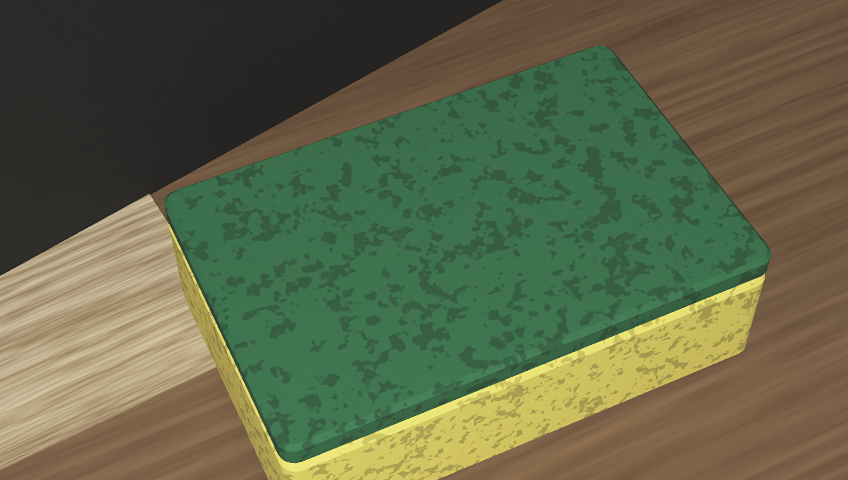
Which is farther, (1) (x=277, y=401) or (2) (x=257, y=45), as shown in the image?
(2) (x=257, y=45)

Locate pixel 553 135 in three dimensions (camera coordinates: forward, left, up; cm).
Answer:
(30.9, -2.7, 2.2)

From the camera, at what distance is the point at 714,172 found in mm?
348

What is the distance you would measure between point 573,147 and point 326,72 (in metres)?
0.078

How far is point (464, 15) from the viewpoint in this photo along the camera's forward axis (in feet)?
1.246

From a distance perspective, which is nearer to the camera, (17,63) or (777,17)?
(17,63)

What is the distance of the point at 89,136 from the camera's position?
320mm

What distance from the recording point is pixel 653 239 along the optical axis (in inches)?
11.48

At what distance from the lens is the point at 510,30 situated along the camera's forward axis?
1.244 ft

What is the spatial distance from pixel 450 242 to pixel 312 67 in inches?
3.21

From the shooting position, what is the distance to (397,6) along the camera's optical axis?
1.181 feet

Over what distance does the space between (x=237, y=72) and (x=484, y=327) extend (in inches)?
3.82

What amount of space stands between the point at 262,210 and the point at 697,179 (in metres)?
0.089

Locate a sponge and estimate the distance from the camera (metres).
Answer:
(464,274), 0.286 metres

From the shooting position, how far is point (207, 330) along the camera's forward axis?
30.4cm

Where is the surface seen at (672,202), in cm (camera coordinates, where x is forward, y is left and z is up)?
(29.8, -5.0, 0.8)

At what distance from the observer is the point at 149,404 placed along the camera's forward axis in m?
0.309

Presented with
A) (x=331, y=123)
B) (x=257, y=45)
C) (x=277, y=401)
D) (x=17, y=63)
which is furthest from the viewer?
(x=331, y=123)
